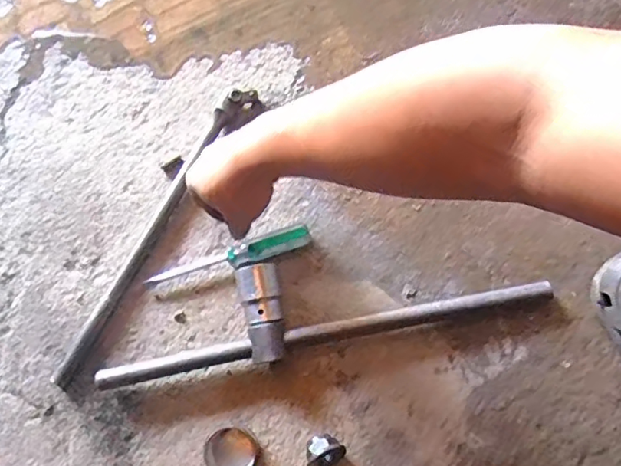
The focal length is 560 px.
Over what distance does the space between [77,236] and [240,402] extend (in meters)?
0.253

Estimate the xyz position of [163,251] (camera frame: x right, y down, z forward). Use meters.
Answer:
(-0.158, 0.019, 0.606)

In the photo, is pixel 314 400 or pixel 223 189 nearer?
pixel 223 189

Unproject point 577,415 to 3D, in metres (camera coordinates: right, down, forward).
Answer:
(0.265, 0.180, 0.557)

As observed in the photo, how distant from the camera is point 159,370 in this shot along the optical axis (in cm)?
55.8

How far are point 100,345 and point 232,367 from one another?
13.9 cm

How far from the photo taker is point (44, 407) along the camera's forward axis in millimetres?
575

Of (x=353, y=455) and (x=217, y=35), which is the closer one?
(x=353, y=455)

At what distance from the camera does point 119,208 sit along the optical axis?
0.622m

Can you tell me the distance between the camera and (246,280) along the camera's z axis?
1.821ft

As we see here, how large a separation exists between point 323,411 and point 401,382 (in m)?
0.084

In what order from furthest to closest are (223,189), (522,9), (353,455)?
(522,9)
(353,455)
(223,189)

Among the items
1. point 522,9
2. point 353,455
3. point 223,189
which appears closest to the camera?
point 223,189

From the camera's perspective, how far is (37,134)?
64.2 cm

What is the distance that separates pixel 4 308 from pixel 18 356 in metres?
0.054

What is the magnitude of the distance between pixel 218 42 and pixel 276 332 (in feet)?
1.169

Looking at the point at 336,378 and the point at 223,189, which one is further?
the point at 336,378

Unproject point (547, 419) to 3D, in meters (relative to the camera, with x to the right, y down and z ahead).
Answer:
(0.235, 0.185, 0.558)

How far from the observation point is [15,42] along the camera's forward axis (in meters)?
0.666

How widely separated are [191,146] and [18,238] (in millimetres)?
212

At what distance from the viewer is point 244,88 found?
2.107 ft

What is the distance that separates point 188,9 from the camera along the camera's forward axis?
0.680m

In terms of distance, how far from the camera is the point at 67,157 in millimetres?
635
